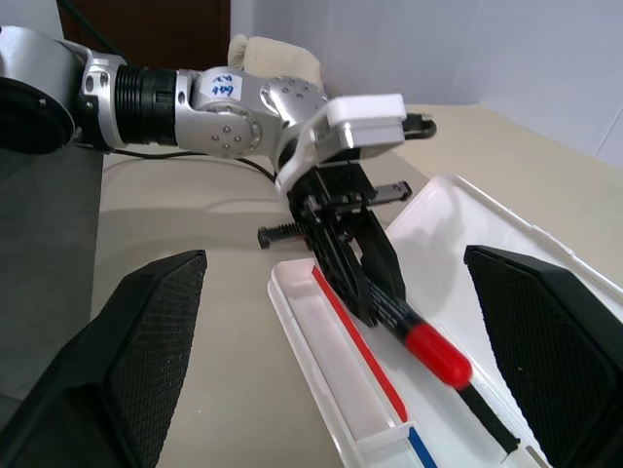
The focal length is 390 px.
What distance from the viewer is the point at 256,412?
0.21m

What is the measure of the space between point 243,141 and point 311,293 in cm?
12.1

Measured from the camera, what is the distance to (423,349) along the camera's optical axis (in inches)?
8.04

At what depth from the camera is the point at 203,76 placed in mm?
271

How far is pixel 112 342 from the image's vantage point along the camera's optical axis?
60mm

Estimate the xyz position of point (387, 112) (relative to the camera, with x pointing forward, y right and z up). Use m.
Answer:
(0.194, 0.041, 0.061)

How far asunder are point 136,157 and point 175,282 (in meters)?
0.40

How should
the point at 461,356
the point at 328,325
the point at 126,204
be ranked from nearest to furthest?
the point at 461,356
the point at 328,325
the point at 126,204

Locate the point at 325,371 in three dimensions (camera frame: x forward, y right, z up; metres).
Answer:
(0.232, 0.011, -0.083)

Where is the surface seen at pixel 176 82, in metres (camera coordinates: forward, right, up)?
(0.265, -0.090, 0.105)

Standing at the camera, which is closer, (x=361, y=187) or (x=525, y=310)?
(x=525, y=310)

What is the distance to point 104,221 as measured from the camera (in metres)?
0.33

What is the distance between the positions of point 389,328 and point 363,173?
0.333ft

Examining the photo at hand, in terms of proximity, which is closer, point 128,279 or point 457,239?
point 128,279

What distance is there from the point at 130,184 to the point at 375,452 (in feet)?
1.06

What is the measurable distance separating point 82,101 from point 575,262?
0.32m

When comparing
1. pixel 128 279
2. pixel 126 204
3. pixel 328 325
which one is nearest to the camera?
pixel 128 279

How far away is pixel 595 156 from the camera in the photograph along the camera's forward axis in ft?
2.21

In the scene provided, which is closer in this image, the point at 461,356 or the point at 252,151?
the point at 461,356

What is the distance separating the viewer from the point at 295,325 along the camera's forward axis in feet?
0.79

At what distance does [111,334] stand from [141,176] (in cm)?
37.1

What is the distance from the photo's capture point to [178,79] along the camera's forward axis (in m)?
0.27

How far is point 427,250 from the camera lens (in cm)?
28.5
